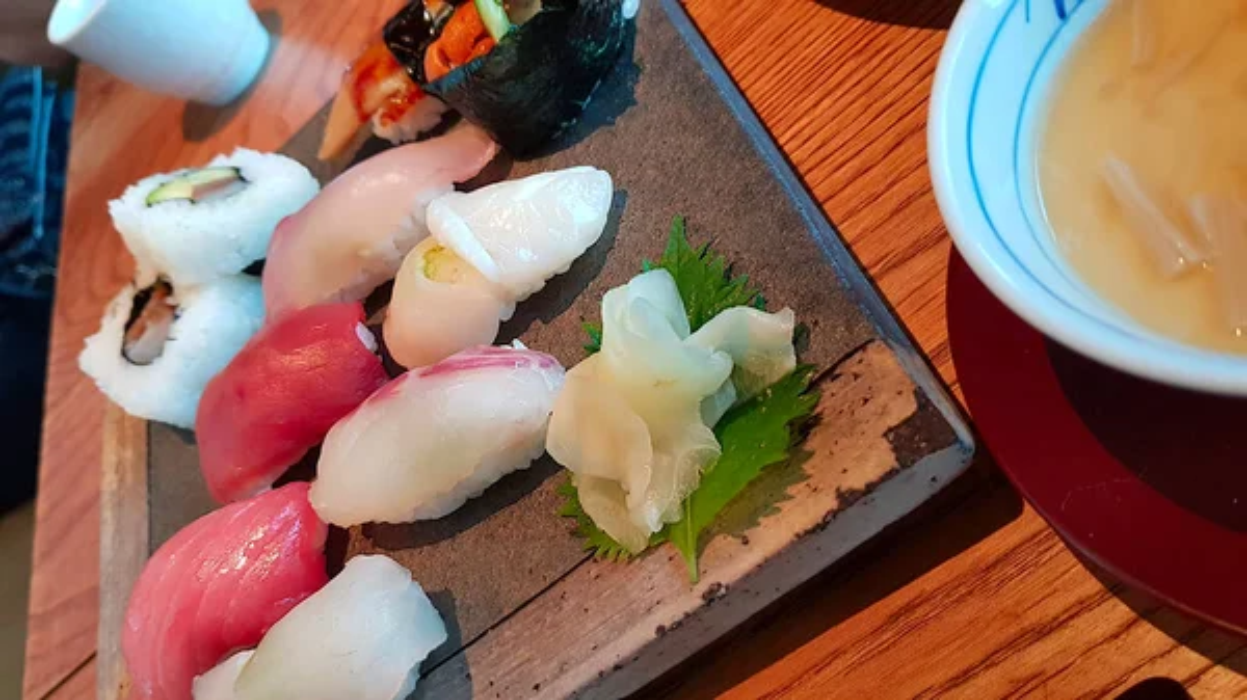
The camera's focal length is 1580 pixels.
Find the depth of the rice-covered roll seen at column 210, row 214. approximately 41.6 cm
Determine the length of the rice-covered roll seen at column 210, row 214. approximately 5.3 cm
